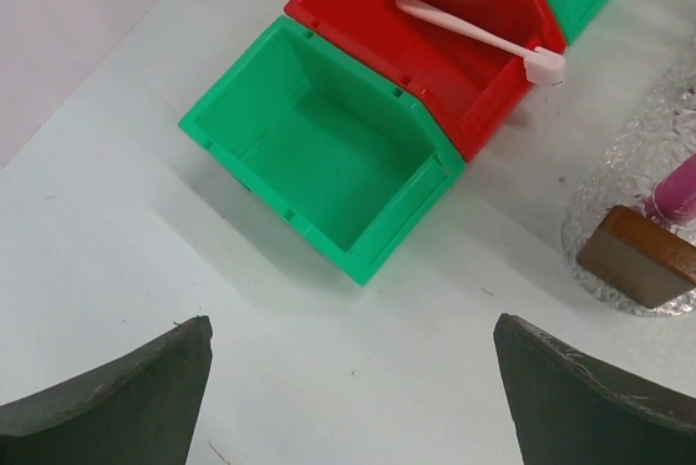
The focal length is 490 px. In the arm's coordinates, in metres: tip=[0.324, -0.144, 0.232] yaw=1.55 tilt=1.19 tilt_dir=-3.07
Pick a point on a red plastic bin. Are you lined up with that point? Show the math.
Red plastic bin: at (468, 82)
Going straight down, the gripper lands at: (428, 372)
Gap right in the picture ≈ 0.047 m
Gap up in the picture ≈ 0.238 m
Picture right, in the arm's axes = (cos(yaw), sin(yaw)) = (cos(1.55), sin(1.55)) = (0.021, 1.000)
Picture up, in the arm's axes = (-sin(yaw), cos(yaw)) = (-1.000, 0.021)
Move = gap right × picture right + gap up × picture up = 0.047 × (0.021, 1.000) + 0.238 × (-1.000, 0.021) = (-0.237, 0.052) m
New position = tip + move = (0.324, -0.144) + (-0.237, 0.052) = (0.087, -0.092) m
Length of the move = √((-0.237)² + 0.052²) = 0.243 m
Lined up (within 0.02 m)? 0.243 ≥ 0.02, so no
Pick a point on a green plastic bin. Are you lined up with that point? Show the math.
Green plastic bin: at (341, 151)
Going straight down, the gripper lands at: (428, 372)
Gap right in the picture ≈ -0.065 m
Gap up in the picture ≈ 0.189 m
Picture right, in the arm's axes = (cos(yaw), sin(yaw)) = (cos(1.55), sin(1.55)) = (0.021, 1.000)
Picture up, in the arm's axes = (-sin(yaw), cos(yaw)) = (-1.000, 0.021)
Move = gap right × picture right + gap up × picture up = -0.065 × (0.021, 1.000) + 0.189 × (-1.000, 0.021) = (-0.190, -0.061) m
New position = tip + move = (0.324, -0.144) + (-0.190, -0.061) = (0.134, -0.205) m
Length of the move = √((-0.190)² + (-0.061)²) = 0.200 m
Lined up (within 0.02 m)? 0.200 ≥ 0.02, so no
